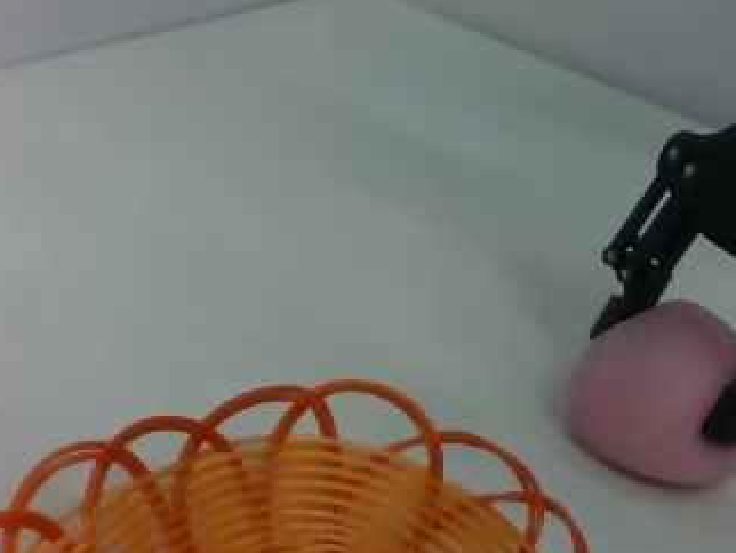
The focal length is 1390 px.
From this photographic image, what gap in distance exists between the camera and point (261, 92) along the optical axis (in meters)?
0.655

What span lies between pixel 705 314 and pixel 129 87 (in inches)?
11.37

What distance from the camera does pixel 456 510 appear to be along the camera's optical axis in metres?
0.352

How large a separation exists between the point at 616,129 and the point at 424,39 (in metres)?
0.125

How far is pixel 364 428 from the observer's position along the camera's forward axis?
0.428 meters

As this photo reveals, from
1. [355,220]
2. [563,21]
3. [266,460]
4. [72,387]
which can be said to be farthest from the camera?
[563,21]

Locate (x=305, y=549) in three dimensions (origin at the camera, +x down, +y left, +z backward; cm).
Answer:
(6.8, 1.6, -34.1)

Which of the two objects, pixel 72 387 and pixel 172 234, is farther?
pixel 172 234

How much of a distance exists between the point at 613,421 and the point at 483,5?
463mm

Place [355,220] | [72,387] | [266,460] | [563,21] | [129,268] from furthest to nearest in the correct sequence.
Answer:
[563,21]
[355,220]
[129,268]
[72,387]
[266,460]

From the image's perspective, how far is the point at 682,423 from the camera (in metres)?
0.422

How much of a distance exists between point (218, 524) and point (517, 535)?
0.250 feet

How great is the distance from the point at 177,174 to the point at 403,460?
229 millimetres

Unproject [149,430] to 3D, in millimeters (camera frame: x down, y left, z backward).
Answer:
(36, 50, -319)

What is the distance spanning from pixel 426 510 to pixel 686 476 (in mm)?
117

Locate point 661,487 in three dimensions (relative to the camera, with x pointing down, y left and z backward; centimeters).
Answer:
(6.8, -9.4, -44.4)

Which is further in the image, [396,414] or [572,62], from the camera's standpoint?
[572,62]

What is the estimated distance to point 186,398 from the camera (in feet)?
1.364

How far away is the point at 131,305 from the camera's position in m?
0.455

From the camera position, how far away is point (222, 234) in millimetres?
518

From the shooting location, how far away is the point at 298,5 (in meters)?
0.790

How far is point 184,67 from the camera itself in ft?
2.156
